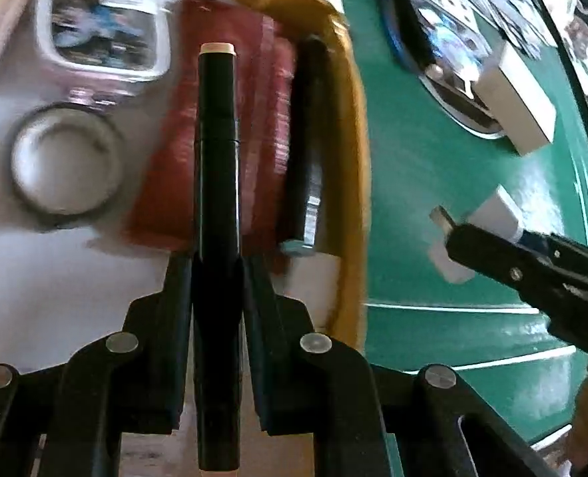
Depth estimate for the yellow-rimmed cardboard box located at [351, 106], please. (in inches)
9.1
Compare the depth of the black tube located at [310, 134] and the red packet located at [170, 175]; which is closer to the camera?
red packet
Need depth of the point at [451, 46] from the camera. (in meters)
0.384
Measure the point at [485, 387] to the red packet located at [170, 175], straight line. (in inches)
11.5
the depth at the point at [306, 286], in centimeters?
20.8
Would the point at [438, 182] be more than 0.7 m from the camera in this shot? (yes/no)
No
